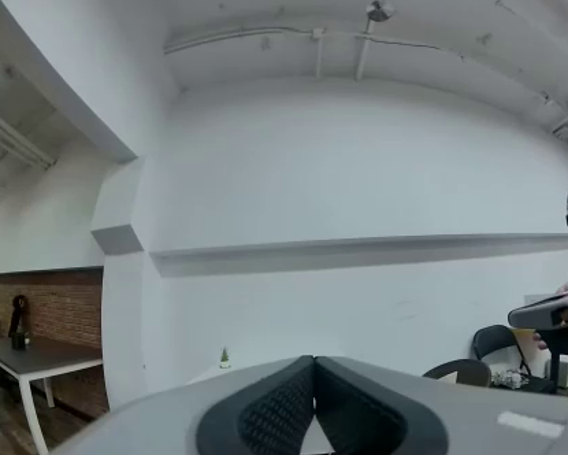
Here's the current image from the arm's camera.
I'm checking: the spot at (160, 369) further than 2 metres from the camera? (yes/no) No.
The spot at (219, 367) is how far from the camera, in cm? The depth is 106.2 centimetres.
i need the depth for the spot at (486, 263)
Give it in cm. The spot at (486, 263) sits about 120.0 centimetres away.
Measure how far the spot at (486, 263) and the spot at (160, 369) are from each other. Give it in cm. My estimate is 263.6 centimetres.
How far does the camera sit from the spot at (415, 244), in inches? About 52.2 inches.
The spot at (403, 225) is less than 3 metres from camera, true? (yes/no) Yes.
